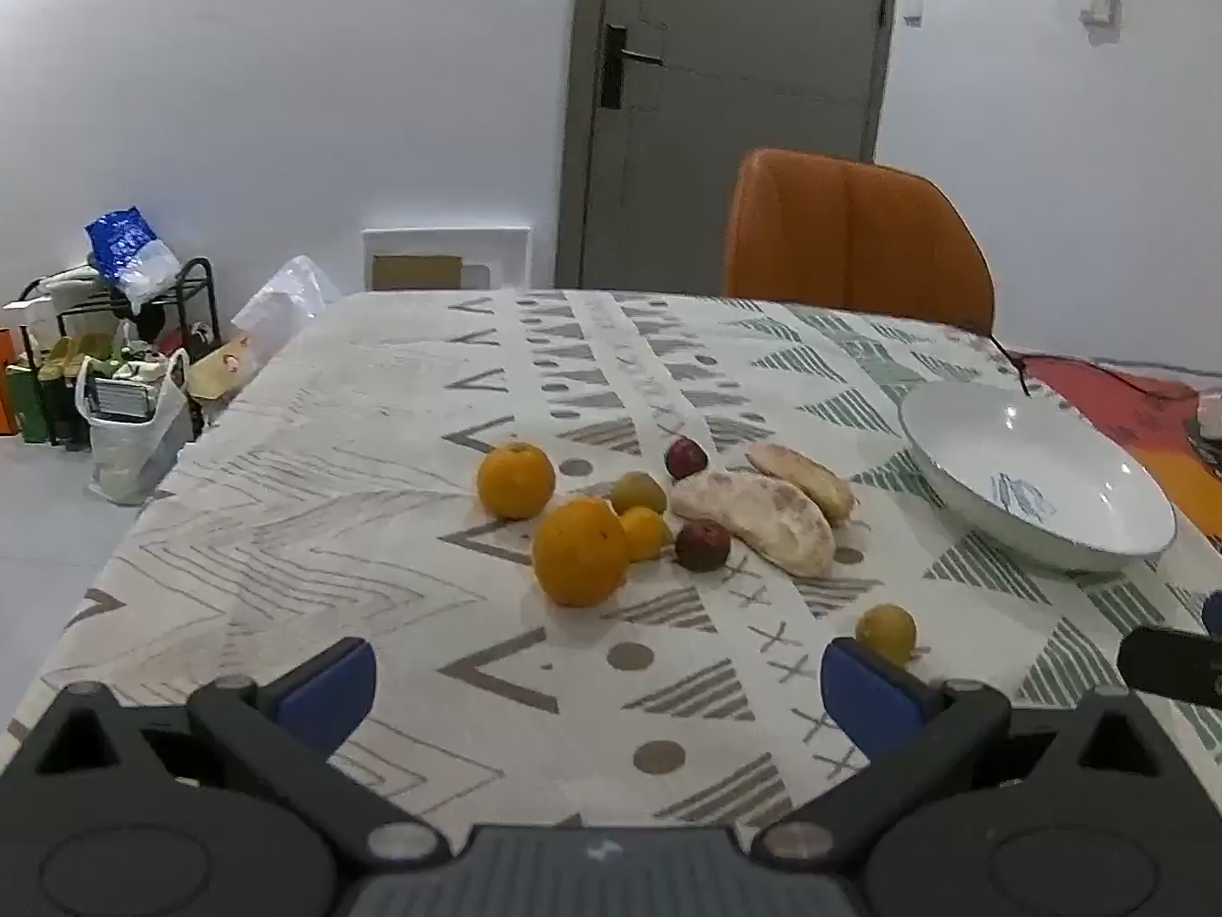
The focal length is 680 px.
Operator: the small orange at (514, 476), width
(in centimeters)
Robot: 3.7 cm
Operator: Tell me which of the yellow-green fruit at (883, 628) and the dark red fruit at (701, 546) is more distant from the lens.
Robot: The dark red fruit
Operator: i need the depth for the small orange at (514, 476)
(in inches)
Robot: 12.5 in
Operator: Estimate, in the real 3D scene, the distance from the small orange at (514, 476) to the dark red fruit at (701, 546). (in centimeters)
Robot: 9.2 cm
